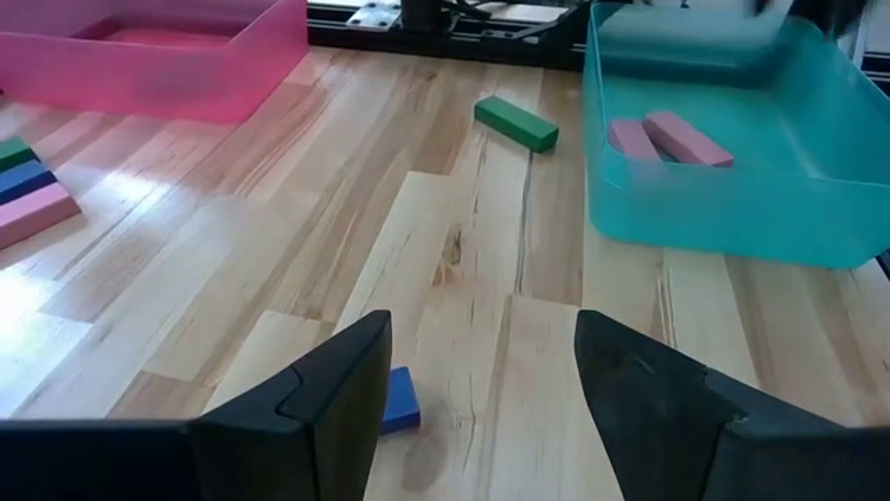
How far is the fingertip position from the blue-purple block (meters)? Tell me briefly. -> Approximately 0.11 m.
